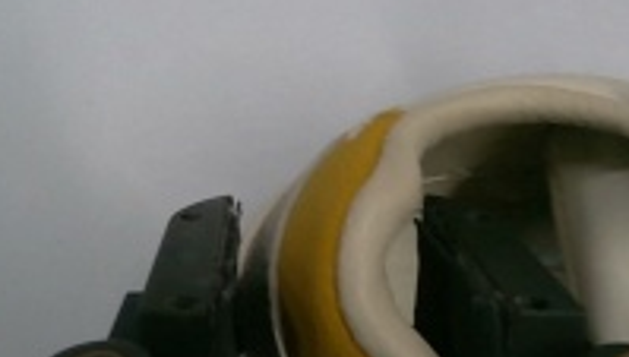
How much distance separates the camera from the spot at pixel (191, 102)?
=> 14.9 cm
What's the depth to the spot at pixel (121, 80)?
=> 14.9 cm
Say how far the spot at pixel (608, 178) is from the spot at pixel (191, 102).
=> 8.6 cm
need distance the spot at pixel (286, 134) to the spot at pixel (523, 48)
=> 5.6 cm
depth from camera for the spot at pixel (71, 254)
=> 14.0 cm
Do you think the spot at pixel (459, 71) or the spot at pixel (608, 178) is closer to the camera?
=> the spot at pixel (608, 178)
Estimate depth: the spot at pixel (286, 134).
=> 14.9 cm
